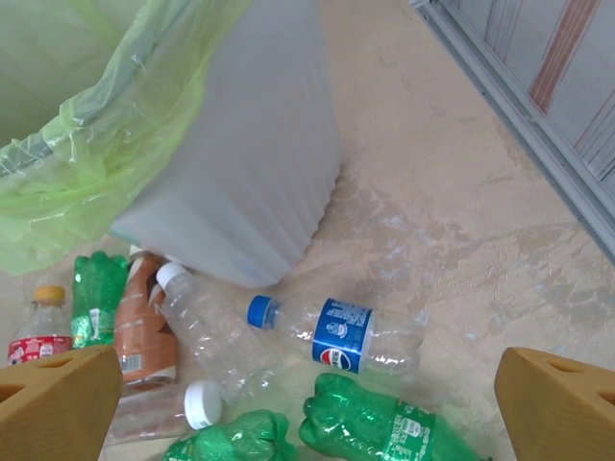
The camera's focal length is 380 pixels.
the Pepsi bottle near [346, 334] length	0.155 m
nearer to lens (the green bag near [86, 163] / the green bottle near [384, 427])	the green bag
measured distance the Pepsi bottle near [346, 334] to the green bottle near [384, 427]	0.074 m
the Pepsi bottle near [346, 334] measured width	0.055 m
